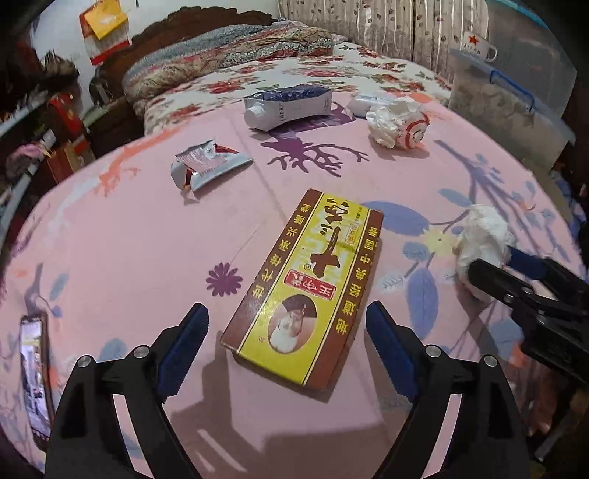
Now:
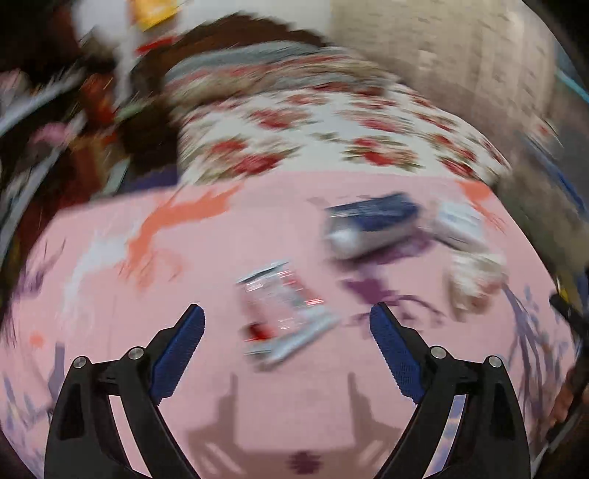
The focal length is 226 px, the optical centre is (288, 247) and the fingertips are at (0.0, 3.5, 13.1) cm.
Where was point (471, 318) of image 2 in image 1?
[402, 159]
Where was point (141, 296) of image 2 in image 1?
[107, 196]
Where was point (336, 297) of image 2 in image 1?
[256, 151]
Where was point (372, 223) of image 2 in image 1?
[283, 96]
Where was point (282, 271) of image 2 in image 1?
[209, 145]
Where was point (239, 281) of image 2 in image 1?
[174, 157]
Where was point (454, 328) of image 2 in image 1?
[381, 164]
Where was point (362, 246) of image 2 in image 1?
[273, 114]
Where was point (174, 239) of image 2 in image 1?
[134, 160]
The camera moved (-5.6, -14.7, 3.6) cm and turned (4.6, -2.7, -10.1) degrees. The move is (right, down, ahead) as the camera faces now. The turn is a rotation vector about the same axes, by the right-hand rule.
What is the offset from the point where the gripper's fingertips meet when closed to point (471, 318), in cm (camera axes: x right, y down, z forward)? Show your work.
Same point in image 1: (402, 159)
Lens distortion: too large to triangulate
Depth ≈ 19.7 cm
Right of the camera ≈ 22.1 cm
Down from the camera ≈ 8.5 cm
Offset = (right, down, depth) − fingertips = (22.1, 8.5, 19.7) − (0.0, 3.5, 13.1) = (22.1, 5.0, 6.6) cm
Between the fingers? no
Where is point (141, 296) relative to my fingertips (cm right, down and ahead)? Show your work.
Same point in image 1: (107, 196)
Lens distortion: too large to triangulate
Depth ≈ 21.0 cm
Right of the camera ≈ -16.4 cm
Down from the camera ≈ 5.5 cm
Offset = (right, down, depth) − fingertips = (-16.4, 5.5, 21.0) − (0.0, 3.5, 13.1) = (-16.4, 2.0, 7.9) cm
Between the fingers? no
